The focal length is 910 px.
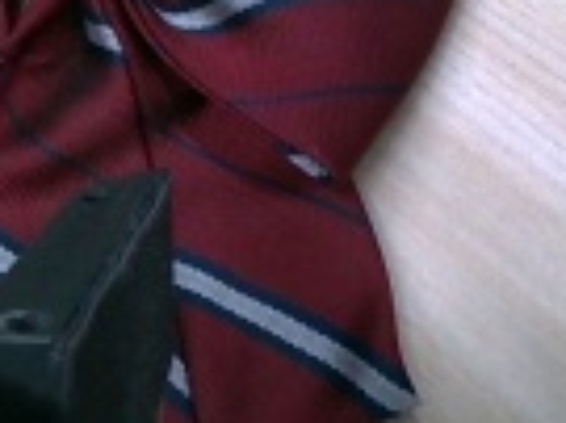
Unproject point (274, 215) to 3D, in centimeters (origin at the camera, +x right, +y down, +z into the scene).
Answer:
(-0.1, 0.0, 13.6)

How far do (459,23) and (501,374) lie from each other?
0.185 feet

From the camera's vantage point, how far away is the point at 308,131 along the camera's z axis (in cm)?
13.5

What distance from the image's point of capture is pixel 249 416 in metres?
0.130

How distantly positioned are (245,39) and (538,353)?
0.063m

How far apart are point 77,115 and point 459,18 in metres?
0.062

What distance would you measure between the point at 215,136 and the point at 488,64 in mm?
44

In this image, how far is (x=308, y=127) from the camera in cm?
13.5

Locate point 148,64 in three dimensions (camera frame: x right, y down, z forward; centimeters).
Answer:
(-2.0, -2.3, 14.1)

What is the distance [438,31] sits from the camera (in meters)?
0.141

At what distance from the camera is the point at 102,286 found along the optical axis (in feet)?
0.249

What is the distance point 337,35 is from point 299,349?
0.047 metres

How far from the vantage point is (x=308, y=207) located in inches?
5.36

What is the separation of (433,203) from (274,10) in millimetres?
38

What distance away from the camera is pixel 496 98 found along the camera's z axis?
5.55 inches

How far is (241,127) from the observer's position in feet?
0.458

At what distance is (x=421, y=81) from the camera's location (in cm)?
14.3

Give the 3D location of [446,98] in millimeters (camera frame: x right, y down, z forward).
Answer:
(26, -18, 142)
